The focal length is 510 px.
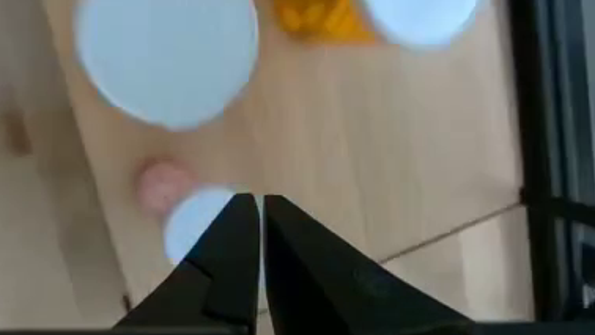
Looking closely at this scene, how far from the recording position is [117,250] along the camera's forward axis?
0.625 ft

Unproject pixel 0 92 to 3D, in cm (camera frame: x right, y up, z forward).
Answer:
(-12.6, 3.2, 19.8)

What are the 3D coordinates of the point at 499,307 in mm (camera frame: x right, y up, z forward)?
(128, -90, 353)

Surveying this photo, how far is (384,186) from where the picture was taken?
24.0cm

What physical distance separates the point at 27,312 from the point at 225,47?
0.566 ft

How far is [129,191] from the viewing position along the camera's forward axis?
0.614 feet

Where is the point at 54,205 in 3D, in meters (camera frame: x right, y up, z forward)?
(-0.110, -0.017, 0.217)

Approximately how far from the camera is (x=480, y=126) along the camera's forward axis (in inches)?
10.21

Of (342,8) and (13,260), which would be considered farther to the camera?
(13,260)

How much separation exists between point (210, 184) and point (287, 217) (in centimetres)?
11.5

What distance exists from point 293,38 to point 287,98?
0.080 feet

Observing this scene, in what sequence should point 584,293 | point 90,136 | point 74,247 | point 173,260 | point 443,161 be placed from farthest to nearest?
point 584,293, point 443,161, point 74,247, point 173,260, point 90,136

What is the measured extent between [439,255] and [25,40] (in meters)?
0.258

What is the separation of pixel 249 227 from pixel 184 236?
0.121 metres

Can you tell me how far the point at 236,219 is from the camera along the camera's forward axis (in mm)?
90

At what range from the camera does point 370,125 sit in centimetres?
23.1

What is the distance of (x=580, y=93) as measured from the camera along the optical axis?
0.335 m

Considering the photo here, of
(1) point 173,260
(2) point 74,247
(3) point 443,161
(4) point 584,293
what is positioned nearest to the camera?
(1) point 173,260

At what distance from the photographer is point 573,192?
33.7cm

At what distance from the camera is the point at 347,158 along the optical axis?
22.9 cm

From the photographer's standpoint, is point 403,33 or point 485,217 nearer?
point 403,33

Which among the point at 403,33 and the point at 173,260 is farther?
the point at 173,260

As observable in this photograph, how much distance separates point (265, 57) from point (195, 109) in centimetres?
8.5
